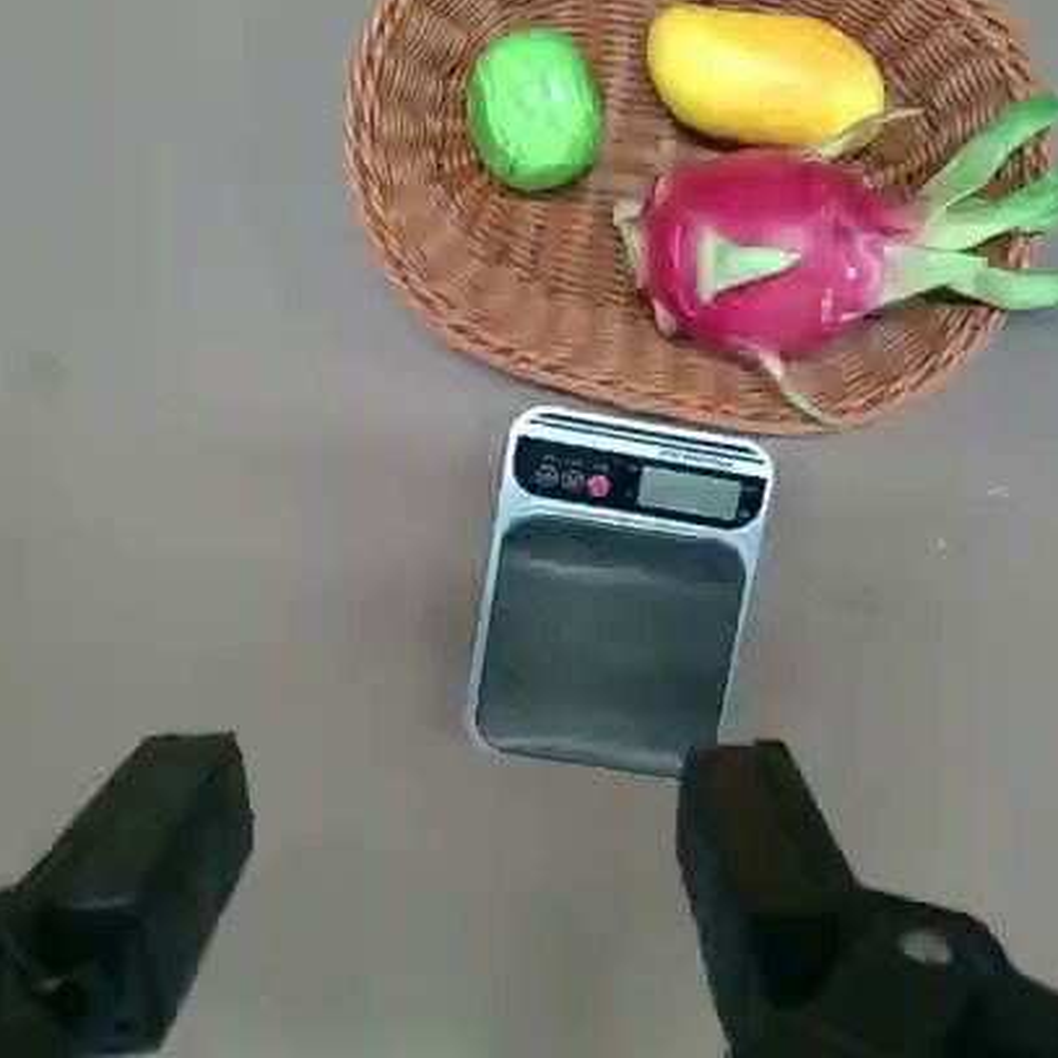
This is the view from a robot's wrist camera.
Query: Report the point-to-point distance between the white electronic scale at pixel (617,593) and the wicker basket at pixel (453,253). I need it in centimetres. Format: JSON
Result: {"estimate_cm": 20.9}
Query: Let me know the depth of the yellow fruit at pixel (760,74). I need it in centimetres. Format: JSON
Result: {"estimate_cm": 47.8}
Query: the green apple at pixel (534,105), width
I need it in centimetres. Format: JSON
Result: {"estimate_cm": 6.6}
